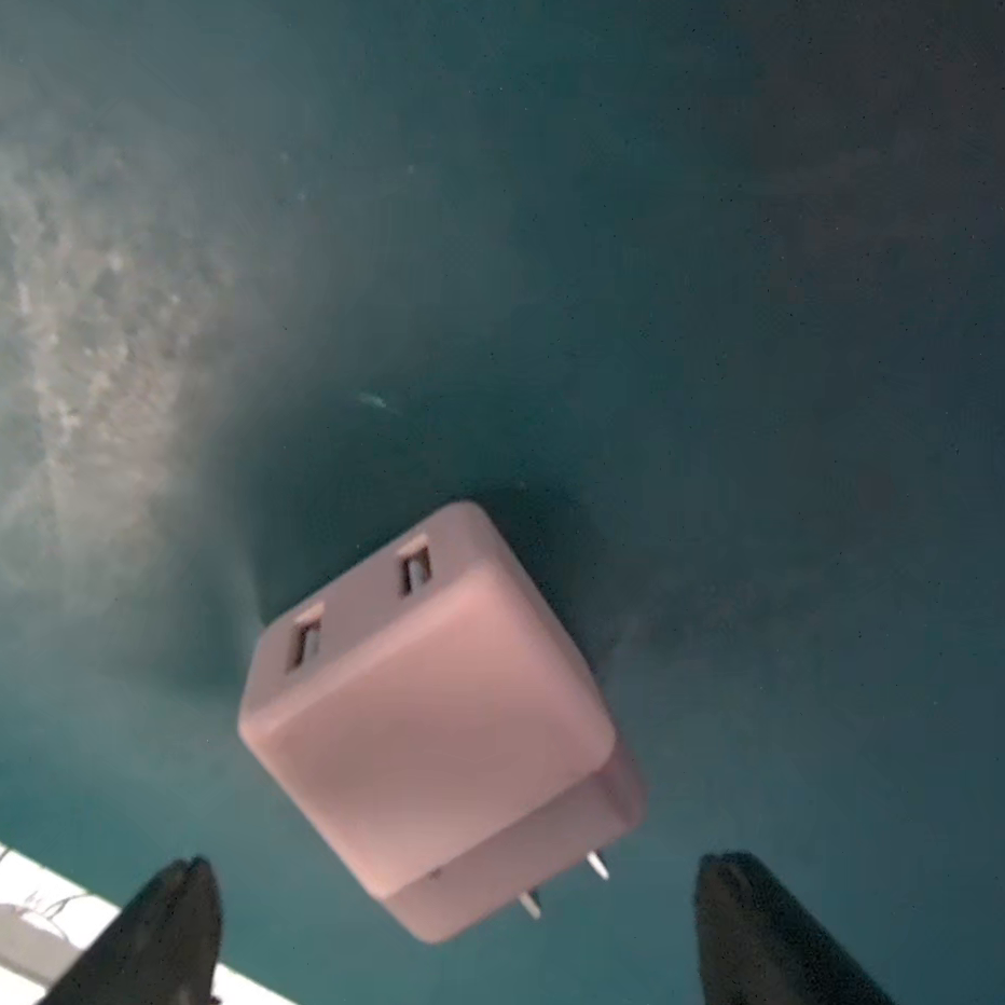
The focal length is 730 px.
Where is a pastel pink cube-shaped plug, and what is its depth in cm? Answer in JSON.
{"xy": [424, 714], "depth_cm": 9.3}
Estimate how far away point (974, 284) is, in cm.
10.8
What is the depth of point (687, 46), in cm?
9.3
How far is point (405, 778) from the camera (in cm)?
9.6
